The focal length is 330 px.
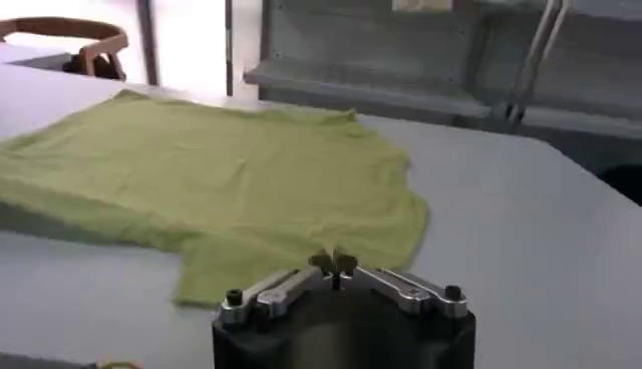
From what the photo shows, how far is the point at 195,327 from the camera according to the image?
8.77 inches

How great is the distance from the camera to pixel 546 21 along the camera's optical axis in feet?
3.12

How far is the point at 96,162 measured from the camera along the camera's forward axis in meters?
0.40

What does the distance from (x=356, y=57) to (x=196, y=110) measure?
3.486 ft

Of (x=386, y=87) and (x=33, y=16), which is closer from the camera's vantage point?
(x=386, y=87)

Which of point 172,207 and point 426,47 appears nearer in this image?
point 172,207

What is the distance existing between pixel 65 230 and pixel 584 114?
1.60 metres

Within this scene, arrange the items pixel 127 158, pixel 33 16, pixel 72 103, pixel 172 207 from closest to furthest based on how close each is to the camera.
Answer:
1. pixel 172 207
2. pixel 127 158
3. pixel 72 103
4. pixel 33 16

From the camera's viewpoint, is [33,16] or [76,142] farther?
[33,16]

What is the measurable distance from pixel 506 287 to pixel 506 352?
0.07 m

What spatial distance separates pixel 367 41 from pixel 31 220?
1.41 meters

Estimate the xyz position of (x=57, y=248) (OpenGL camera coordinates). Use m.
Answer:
(-0.220, -0.047, -0.271)

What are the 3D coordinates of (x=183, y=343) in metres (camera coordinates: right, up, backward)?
(-0.091, -0.098, -0.212)

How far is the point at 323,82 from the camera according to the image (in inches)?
47.64

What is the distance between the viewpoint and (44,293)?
23.2 cm

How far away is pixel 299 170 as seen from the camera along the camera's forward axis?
439 millimetres

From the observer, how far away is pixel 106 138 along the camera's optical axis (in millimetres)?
454

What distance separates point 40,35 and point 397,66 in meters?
1.83

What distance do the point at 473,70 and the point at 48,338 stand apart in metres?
1.58

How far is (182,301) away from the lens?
23.8 centimetres

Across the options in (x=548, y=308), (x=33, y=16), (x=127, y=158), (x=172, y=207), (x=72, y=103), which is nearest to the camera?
(x=548, y=308)

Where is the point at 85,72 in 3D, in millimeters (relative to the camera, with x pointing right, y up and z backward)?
(-1006, 496, -1382)

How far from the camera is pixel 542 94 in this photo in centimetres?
143.0
